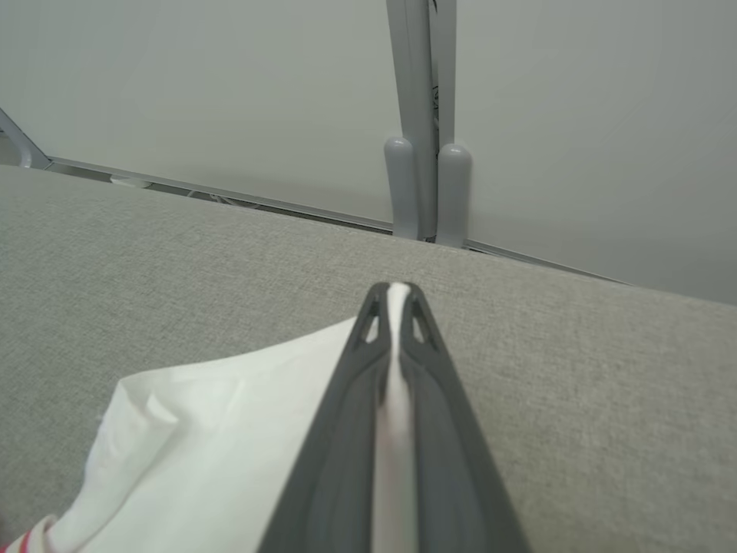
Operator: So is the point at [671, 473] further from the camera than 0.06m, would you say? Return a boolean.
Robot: True
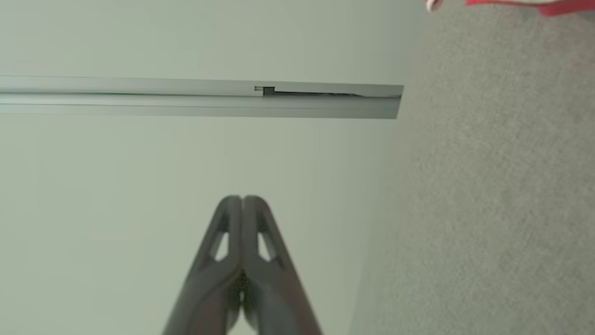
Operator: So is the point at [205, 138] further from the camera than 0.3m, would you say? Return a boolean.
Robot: True
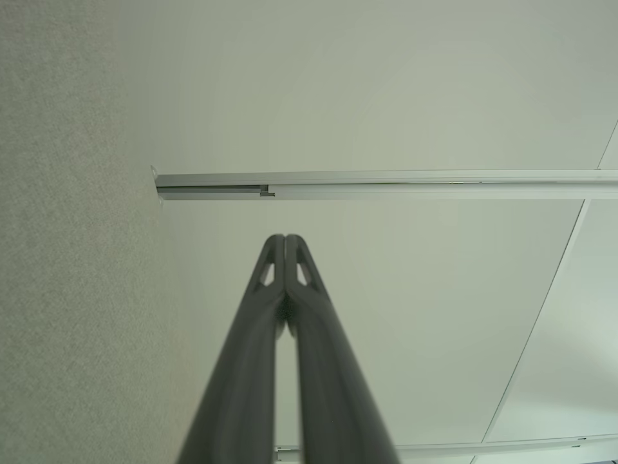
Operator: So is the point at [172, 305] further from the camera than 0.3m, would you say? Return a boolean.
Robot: True
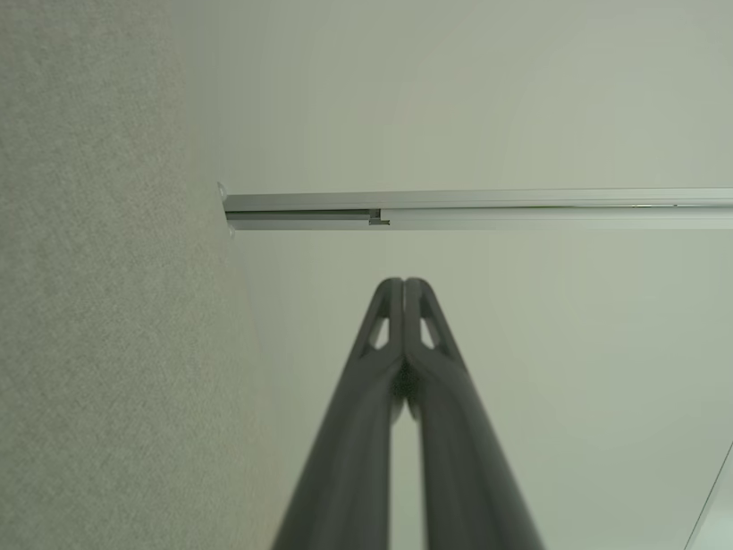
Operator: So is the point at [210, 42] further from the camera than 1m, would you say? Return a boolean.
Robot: False
